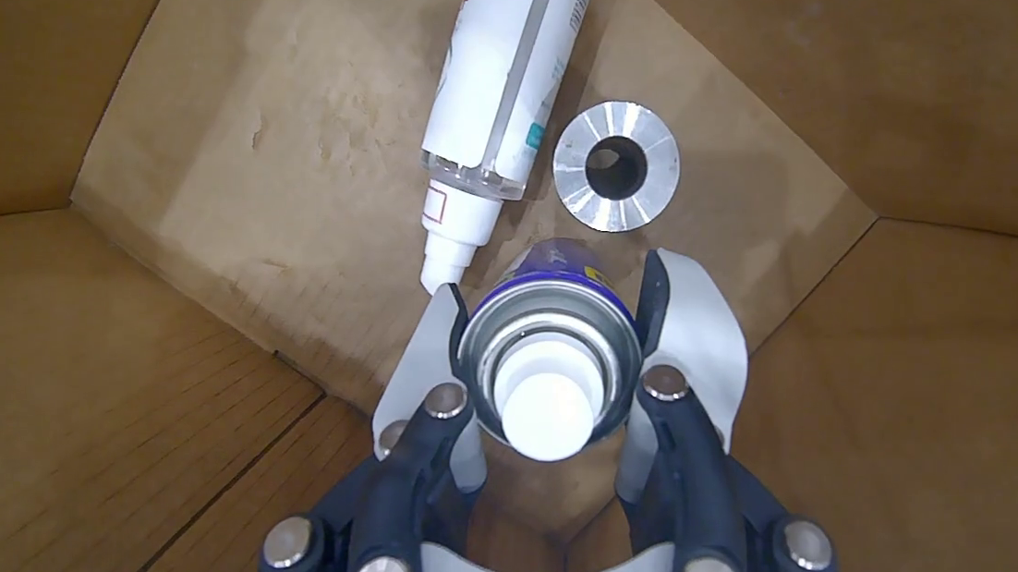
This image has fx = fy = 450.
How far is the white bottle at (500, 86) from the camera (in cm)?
14.1
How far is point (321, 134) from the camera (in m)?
0.18
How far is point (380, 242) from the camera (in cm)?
18.7
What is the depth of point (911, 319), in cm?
15.0
